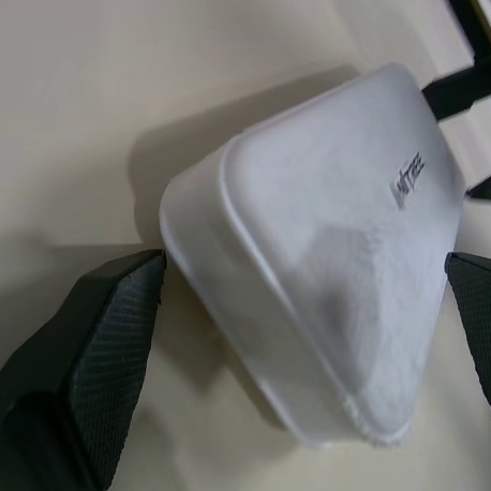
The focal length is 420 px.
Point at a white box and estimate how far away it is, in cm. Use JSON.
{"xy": [310, 233], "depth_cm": 9.3}
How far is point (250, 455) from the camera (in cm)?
10.2
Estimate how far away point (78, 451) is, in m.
0.062
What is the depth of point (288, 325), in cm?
8.8
